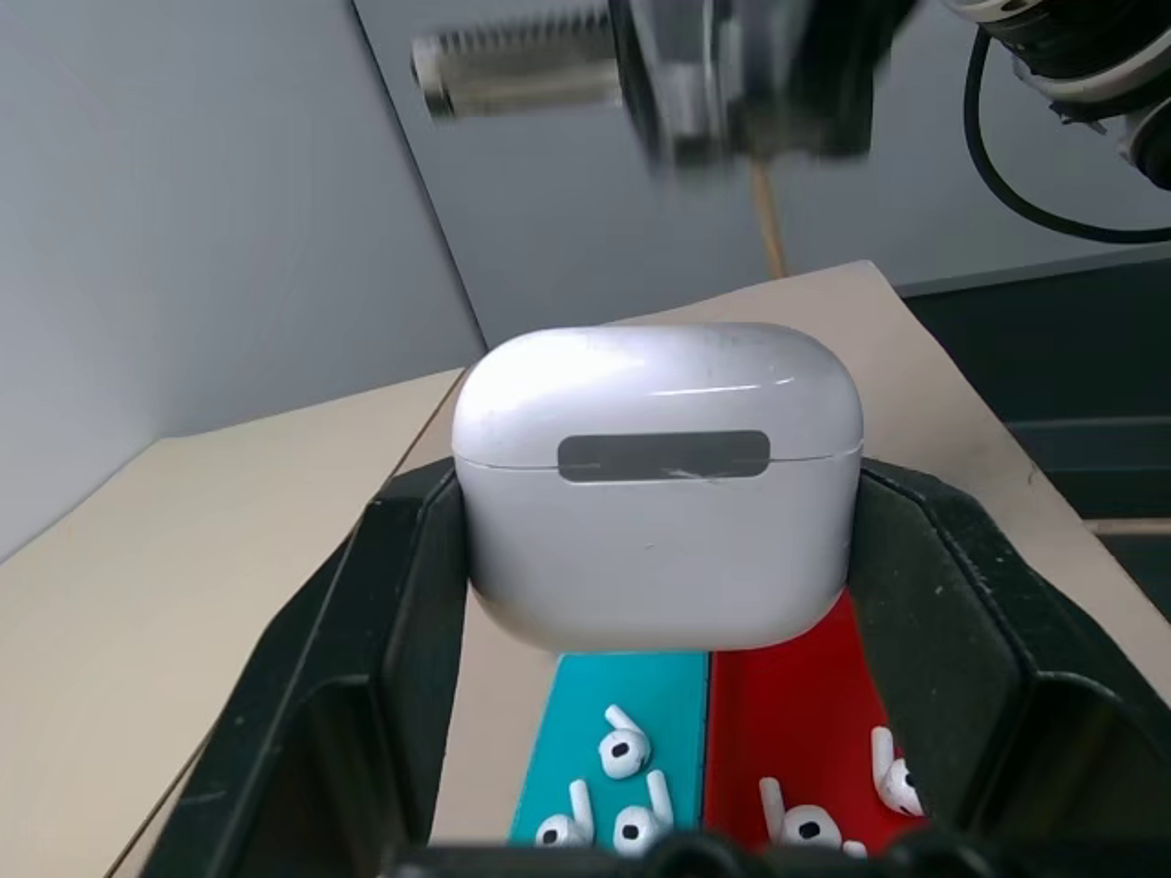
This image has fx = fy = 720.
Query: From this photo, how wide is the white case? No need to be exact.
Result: 2 inches.
